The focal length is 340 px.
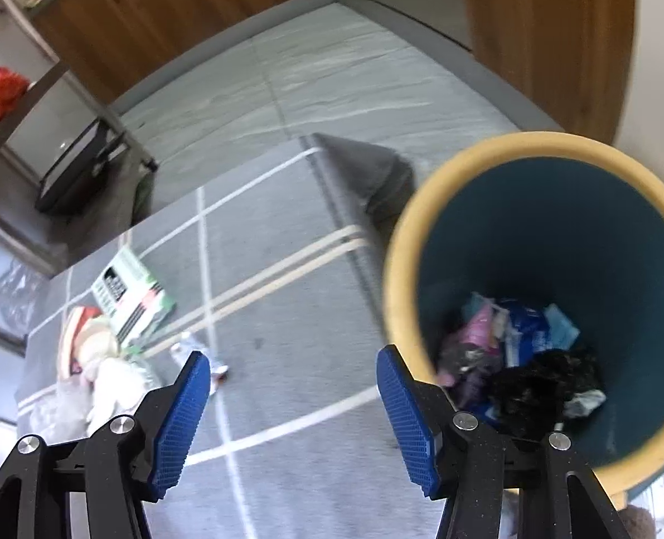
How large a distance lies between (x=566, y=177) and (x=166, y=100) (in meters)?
1.476

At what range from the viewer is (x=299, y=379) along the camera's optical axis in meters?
0.228

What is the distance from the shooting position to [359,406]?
0.205 metres

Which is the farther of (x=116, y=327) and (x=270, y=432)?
(x=116, y=327)

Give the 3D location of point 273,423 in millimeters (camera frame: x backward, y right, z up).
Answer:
(-216, -38, -106)

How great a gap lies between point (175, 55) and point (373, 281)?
158.8 centimetres

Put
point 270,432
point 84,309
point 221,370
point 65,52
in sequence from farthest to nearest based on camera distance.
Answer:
point 65,52 > point 84,309 > point 221,370 > point 270,432

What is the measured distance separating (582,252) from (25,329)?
102.0cm

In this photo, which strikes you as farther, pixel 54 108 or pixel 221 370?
pixel 54 108

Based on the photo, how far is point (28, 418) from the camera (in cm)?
28.6

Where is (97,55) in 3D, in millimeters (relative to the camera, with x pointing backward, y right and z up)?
(-1070, -1049, 1005)

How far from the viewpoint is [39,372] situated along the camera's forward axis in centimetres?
32.1

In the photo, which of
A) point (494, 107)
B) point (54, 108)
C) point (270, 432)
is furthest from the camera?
point (54, 108)

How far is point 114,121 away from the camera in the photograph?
0.742 metres

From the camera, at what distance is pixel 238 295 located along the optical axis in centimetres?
28.2

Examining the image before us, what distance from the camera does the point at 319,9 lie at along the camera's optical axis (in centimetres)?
123.7

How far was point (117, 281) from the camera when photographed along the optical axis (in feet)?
1.050

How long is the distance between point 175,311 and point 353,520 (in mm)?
238

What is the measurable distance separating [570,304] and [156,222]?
1.687 ft

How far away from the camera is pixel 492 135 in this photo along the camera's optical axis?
1.905ft

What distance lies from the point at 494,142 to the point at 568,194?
0.086m

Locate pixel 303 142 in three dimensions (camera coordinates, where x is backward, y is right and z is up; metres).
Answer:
(-0.353, -0.029, 0.137)

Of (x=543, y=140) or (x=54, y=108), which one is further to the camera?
(x=54, y=108)
